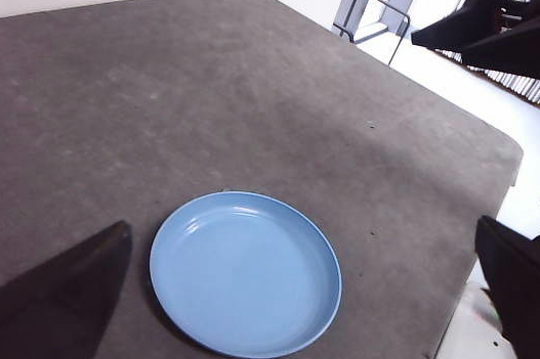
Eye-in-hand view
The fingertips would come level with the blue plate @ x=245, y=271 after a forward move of twelve inches.
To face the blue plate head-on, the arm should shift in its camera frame down.
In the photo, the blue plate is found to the left of the gripper.
